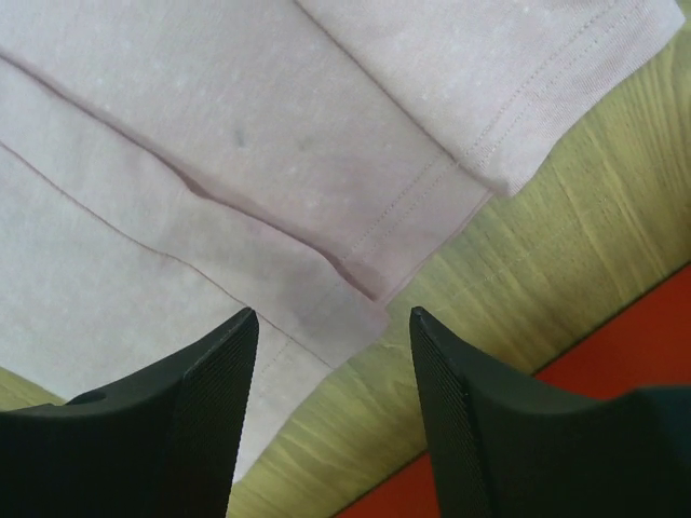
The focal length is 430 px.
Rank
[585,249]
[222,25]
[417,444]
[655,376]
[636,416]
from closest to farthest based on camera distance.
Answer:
1. [636,416]
2. [222,25]
3. [655,376]
4. [585,249]
5. [417,444]

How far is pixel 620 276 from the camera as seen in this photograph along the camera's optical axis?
19.7 cm

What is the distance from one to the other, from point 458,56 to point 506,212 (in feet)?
0.215

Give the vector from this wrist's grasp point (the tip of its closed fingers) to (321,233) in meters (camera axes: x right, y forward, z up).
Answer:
(-0.005, 0.026, 0.031)

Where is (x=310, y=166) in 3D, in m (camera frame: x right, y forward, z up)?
(-0.015, 0.164, 0.037)

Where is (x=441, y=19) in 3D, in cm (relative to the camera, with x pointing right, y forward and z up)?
(3.3, 14.9, 8.5)

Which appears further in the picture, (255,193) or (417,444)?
(417,444)

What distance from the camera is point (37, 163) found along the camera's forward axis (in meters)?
0.153

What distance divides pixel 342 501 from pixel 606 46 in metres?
0.249

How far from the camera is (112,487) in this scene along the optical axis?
6.2 cm

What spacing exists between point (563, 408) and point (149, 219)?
155 millimetres

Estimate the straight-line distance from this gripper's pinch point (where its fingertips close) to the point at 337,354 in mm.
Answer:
54

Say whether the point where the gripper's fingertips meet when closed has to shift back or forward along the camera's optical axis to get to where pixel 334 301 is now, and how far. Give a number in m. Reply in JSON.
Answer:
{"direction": "forward", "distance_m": 0.037}

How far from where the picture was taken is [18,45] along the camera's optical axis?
140mm

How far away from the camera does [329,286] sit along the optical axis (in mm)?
183

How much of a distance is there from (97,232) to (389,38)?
133mm

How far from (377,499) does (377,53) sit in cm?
21.4

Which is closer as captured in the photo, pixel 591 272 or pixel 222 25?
pixel 222 25

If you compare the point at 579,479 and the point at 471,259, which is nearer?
the point at 579,479

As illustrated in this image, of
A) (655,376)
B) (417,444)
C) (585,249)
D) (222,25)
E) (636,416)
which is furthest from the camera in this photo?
(417,444)

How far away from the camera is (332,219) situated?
0.567 feet

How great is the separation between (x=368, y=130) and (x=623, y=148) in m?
0.107

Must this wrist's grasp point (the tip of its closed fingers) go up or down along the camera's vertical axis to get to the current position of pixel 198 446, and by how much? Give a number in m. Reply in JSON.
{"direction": "down", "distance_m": 0.021}

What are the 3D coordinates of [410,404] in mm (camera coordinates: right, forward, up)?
(31, 214, -72)

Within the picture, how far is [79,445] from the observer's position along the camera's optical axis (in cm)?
5.3

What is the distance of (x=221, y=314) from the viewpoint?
0.605 ft

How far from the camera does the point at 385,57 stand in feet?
0.496
